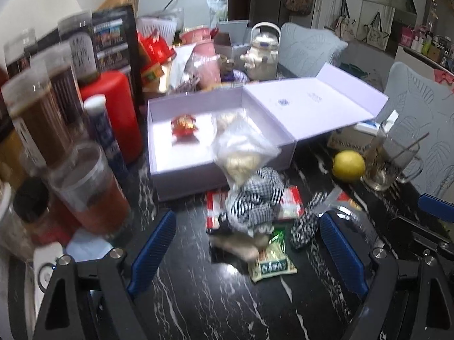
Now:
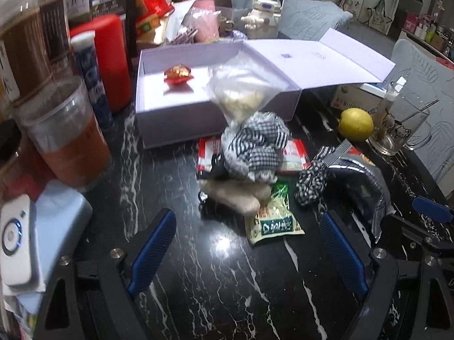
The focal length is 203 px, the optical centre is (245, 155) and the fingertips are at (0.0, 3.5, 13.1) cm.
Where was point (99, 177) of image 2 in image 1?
[122, 227]
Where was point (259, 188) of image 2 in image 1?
[258, 239]
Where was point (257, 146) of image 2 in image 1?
[255, 206]
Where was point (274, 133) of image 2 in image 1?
[269, 191]
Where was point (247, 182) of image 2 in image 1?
[247, 237]
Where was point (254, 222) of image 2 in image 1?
[255, 264]
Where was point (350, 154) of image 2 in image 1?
[339, 201]
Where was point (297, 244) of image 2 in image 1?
[291, 281]
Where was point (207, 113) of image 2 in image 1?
[212, 169]
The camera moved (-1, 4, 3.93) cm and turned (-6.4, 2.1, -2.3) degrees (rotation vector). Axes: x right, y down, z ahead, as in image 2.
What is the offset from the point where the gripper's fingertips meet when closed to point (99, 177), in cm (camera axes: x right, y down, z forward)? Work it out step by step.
In image 1: (122, 227)
Lens distortion: too large to triangulate
Depth ≈ 18.9 cm
Right of the camera ≈ -17.0 cm
Down from the camera ≈ 2.6 cm
Offset = (right, down, depth) - fingertips = (-17.0, 2.6, 18.9) - (0.0, 3.5, 13.1) = (-17.0, -0.9, 5.8) cm
If I closed now, would that point be between the fingertips? no
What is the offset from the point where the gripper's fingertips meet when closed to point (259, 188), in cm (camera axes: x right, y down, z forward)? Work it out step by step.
In image 1: (258, 239)
Lens distortion: too large to triangulate
Depth ≈ 18.7 cm
Right of the camera = (x - centre x) · depth / focal length = (259 - 245) · 18.7 / 203 = 1.3 cm
Down from the camera = (y - centre y) · depth / focal length = (188 - 155) · 18.7 / 203 = 3.0 cm
Offset = (right, down, depth) - fingertips = (1.3, 3.0, 18.7) - (0.0, 3.5, 13.1) = (1.3, -0.5, 5.6) cm
If I closed now, would that point be between the fingertips? no
